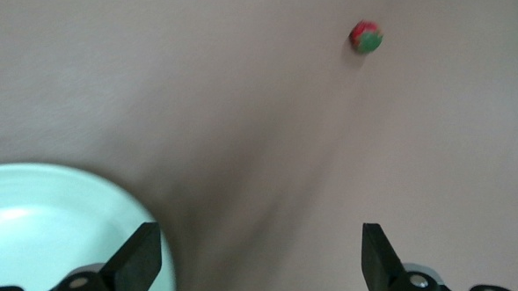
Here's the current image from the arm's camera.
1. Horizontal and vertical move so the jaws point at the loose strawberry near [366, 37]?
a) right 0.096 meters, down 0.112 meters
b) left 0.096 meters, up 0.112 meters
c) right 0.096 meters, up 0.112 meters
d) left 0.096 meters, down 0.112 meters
c
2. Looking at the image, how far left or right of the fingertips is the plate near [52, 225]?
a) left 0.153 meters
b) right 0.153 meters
a
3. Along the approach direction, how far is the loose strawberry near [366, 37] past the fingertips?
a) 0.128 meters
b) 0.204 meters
b
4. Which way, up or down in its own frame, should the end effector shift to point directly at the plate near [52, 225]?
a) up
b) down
b
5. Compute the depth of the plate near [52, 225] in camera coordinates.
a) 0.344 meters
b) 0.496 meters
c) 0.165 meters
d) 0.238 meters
d
